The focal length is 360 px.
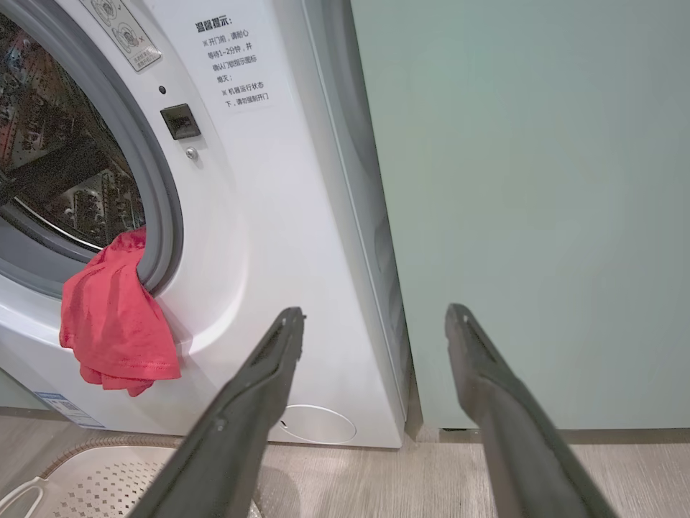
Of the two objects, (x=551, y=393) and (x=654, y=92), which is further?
(x=551, y=393)

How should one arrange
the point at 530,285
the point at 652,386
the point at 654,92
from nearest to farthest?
the point at 654,92
the point at 530,285
the point at 652,386

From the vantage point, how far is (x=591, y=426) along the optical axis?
0.386 m

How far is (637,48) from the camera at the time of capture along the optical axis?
0.169 m

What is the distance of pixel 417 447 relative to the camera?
19.93 inches

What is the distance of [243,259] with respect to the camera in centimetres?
31.4

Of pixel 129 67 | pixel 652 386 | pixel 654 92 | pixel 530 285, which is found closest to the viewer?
pixel 654 92

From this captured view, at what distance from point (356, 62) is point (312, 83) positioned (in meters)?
0.030

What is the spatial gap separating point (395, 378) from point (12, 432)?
0.862m

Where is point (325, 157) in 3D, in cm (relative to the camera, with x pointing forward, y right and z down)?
(24.1, -1.3, -6.9)

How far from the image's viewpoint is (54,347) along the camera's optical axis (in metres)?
0.470

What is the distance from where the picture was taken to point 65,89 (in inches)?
23.19

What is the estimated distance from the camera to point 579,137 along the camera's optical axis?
0.660 ft

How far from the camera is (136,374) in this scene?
0.377m

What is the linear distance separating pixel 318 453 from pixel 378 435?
12.4 cm

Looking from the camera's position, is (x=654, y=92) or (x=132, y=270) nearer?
(x=654, y=92)

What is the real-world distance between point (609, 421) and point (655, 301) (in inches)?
7.72

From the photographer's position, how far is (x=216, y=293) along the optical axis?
37.0cm

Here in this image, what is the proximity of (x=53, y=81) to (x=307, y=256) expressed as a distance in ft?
1.931

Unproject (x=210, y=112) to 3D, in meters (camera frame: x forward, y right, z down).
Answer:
(0.230, -0.086, -0.093)

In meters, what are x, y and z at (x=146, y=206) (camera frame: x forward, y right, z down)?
(0.312, -0.171, -0.045)

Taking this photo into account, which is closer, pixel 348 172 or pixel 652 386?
pixel 348 172

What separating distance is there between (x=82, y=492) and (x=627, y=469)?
72.6cm
